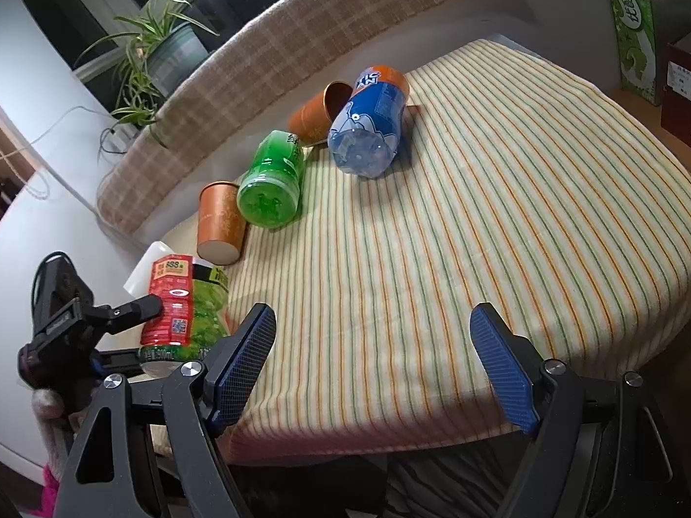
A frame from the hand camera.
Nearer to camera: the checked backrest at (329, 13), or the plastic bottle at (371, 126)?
Should be the plastic bottle.
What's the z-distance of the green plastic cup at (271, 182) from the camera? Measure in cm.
The depth is 27.9 cm.
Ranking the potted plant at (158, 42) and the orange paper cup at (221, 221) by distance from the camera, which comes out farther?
The potted plant is further.
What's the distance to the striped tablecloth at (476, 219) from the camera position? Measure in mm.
It's about 201 mm away.
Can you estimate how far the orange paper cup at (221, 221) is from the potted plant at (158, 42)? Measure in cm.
Looks like 45.4 cm.
